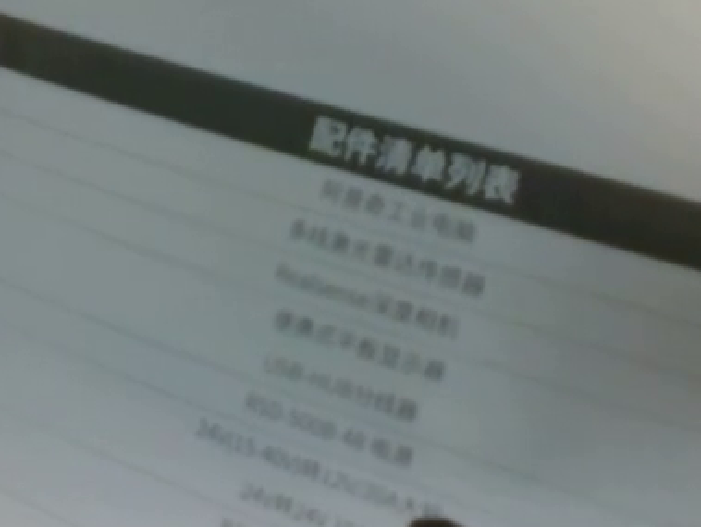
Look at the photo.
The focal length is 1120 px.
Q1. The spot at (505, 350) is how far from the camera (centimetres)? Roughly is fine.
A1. approx. 13cm

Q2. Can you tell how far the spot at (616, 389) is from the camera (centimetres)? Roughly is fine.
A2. approx. 12cm

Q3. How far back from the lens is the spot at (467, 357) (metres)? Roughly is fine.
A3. approx. 0.13m

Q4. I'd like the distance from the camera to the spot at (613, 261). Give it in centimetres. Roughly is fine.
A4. approx. 12cm

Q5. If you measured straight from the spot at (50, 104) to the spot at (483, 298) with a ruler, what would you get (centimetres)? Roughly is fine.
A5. approx. 6cm

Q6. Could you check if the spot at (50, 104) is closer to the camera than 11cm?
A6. no

